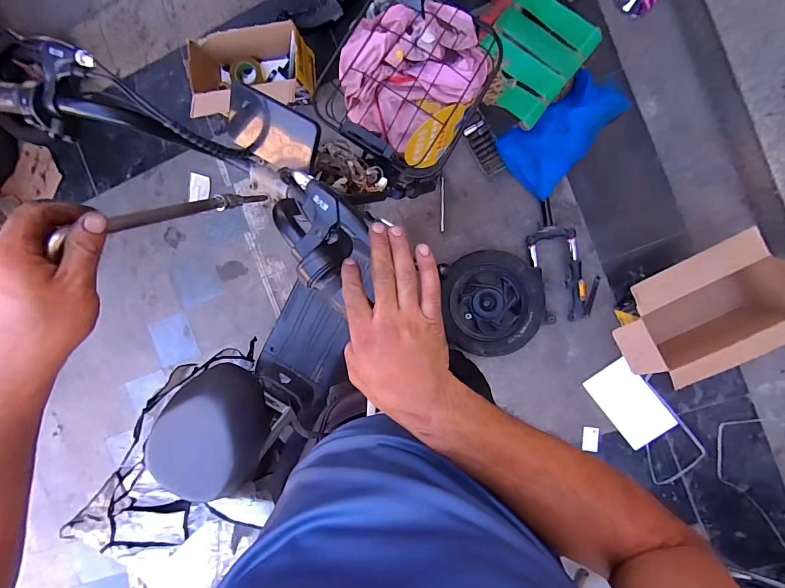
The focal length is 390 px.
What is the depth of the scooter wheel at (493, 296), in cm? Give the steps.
Edge pixels: (492, 249), (492, 357)
Physical size ≈ 38.5 cm
Size in pixels = 357 - 249 = 108 px
Depth = focal length * physical size / size in pixels = 390 * 38.5 / 108 = 139.0 cm
